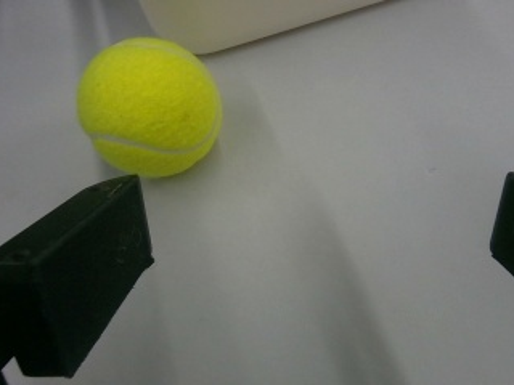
### i need the depth for the ball seen at (x=150, y=105)
0.148m.

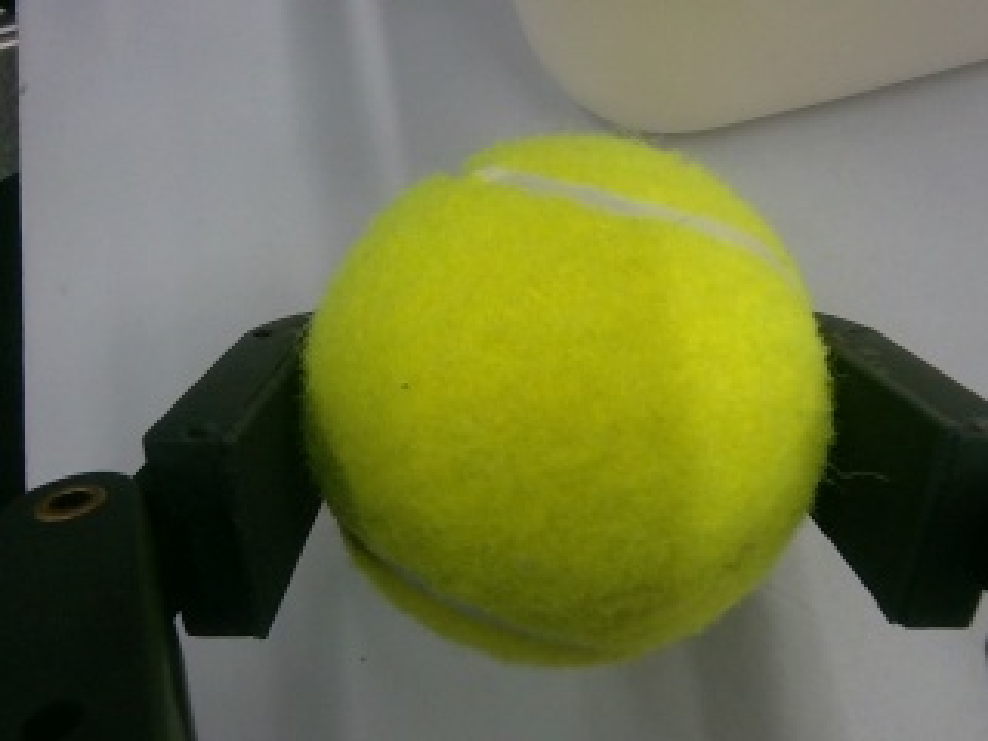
### i need the depth for the ball seen at (x=569, y=396)
0.067m.

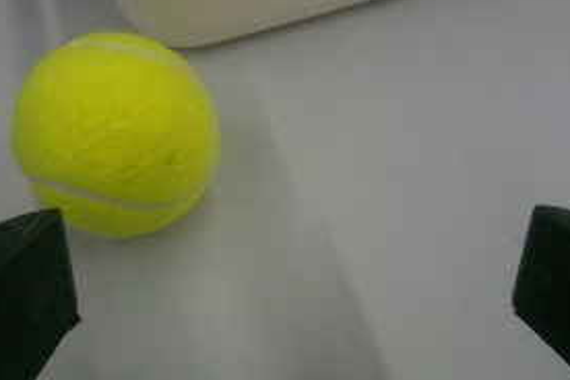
### i need the depth for the ball seen at (x=118, y=133)
0.127m.

